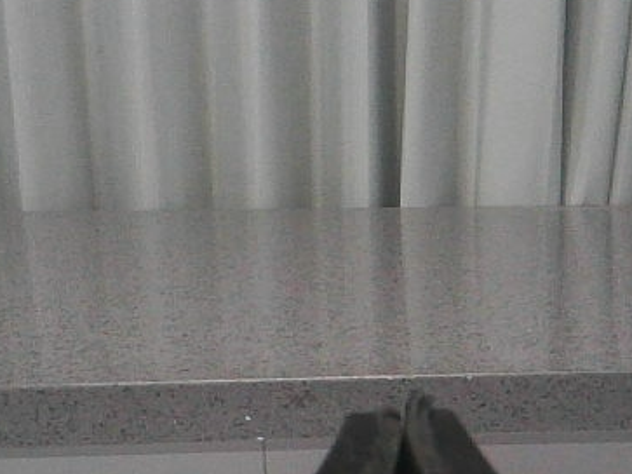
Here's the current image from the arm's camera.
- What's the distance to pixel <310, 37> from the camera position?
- Approximately 112.0 centimetres
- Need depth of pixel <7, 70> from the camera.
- Approximately 113.8 centimetres
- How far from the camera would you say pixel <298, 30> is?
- Approximately 111.6 centimetres
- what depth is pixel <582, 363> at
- Approximately 51.8 centimetres
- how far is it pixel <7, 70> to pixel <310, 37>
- Approximately 38.3 centimetres
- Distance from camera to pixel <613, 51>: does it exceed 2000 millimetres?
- Nope
